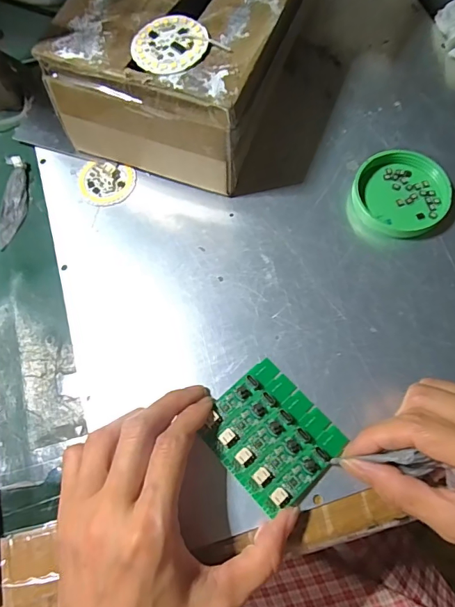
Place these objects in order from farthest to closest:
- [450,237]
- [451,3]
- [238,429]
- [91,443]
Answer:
1. [451,3]
2. [450,237]
3. [238,429]
4. [91,443]

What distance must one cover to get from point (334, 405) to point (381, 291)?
0.272 feet

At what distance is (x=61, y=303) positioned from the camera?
29.7 centimetres

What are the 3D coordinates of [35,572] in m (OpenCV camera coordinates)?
(-0.107, 0.149, 0.238)

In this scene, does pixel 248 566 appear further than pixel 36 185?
No

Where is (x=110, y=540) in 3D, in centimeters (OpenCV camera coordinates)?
(-5.2, 10.6, 19.1)

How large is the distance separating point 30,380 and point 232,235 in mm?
166

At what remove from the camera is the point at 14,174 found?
0.330 m

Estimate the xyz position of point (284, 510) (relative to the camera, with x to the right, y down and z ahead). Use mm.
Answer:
(31, 112, 232)

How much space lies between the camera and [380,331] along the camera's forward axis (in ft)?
0.908

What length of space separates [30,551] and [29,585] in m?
0.016

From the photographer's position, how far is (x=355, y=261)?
0.959 ft

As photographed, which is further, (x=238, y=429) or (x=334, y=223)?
(x=334, y=223)

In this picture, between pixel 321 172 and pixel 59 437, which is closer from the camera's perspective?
pixel 59 437

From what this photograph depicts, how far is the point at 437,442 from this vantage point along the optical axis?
20.1cm

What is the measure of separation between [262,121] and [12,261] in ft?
0.706

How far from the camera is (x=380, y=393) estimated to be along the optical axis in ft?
0.861

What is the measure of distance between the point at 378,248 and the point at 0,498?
0.286 meters

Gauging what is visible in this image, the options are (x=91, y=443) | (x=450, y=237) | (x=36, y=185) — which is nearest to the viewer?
(x=91, y=443)

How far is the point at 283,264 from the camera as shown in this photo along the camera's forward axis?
29.4 cm

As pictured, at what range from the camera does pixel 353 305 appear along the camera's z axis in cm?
28.3

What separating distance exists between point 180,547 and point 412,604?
0.247 metres

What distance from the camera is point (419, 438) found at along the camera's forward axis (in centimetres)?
20.6
